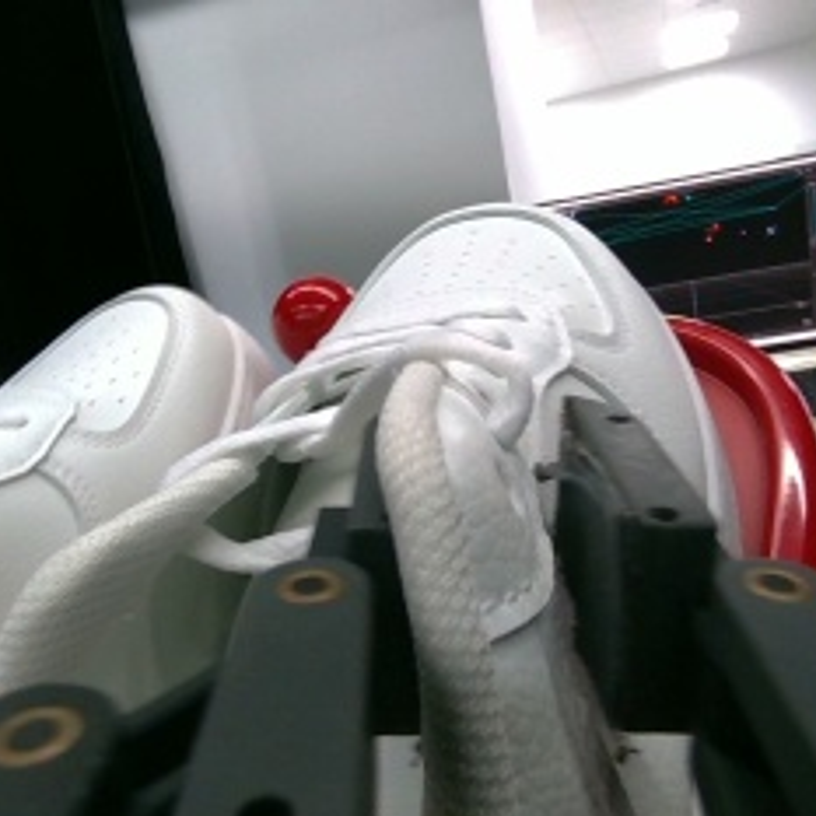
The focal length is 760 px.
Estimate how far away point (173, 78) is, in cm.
154.8
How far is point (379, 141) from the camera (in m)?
1.503
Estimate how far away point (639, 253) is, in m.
1.480
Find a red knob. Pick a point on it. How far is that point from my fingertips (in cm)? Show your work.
Where the fingertips would meet: at (492, 464), depth: about 11.2 cm
Red knob: at (313, 313), depth: about 25.3 cm
Ahead = object depth - fingertip depth = 25.3 - 11.2 = 14.1 cm
Right of the fingertips: about -4.8 cm
Down from the fingertips: about -4.2 cm
Total distance = sqrt(ahead^2 + right^2 + down^2) = sqrt(14.1^2 + (-4.8)^2 + (-4.2)^2) = 15.5 cm
